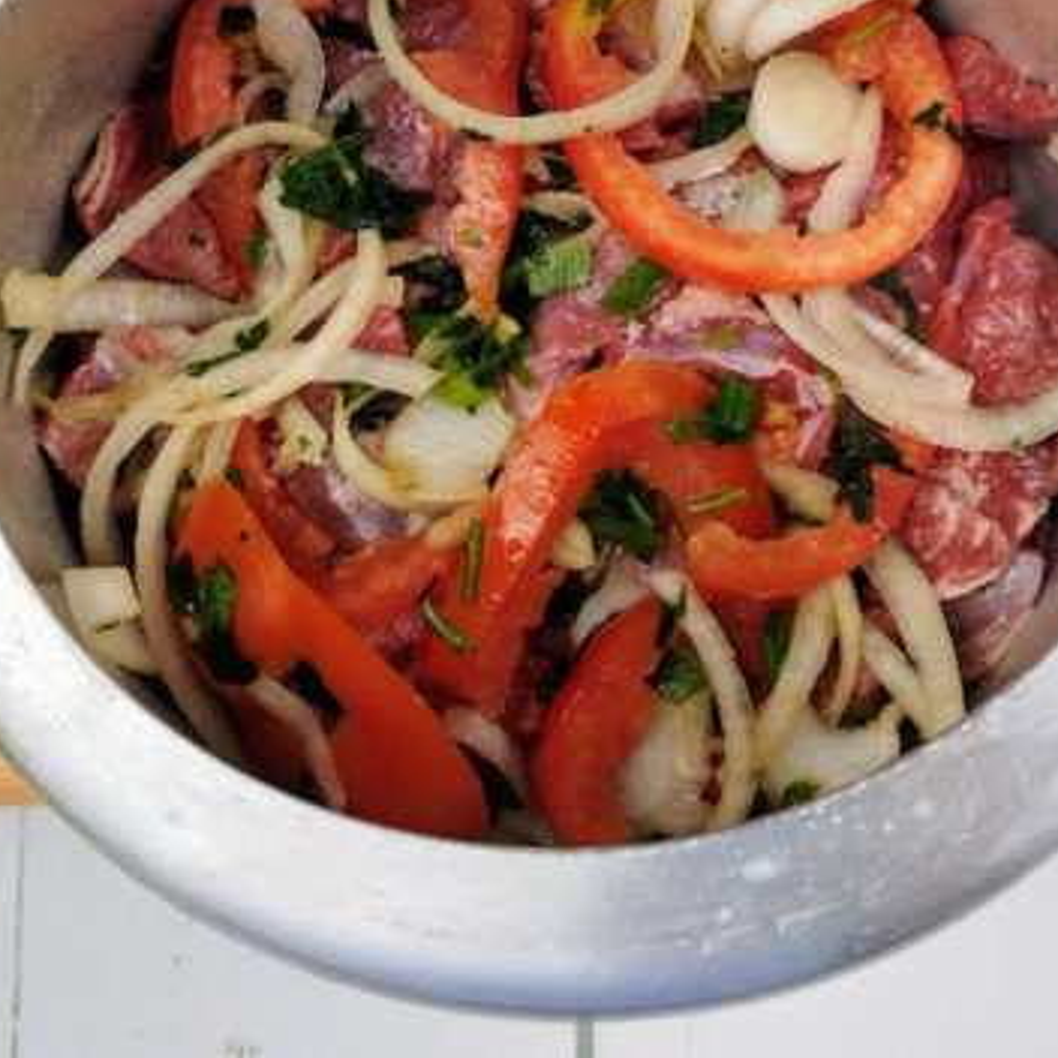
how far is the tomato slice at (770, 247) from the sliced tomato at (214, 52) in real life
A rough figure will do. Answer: Approx. 11 centimetres.
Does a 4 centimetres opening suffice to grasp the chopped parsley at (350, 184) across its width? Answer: Yes.
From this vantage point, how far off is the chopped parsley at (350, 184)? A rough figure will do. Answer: Approx. 54 centimetres.
